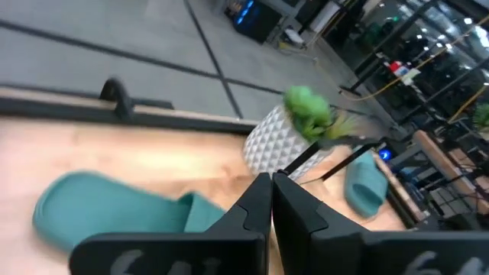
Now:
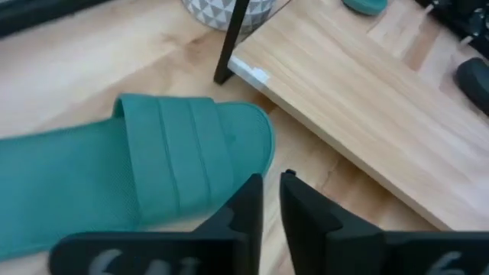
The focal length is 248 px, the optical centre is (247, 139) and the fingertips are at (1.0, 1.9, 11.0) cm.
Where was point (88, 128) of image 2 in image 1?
[155, 198]
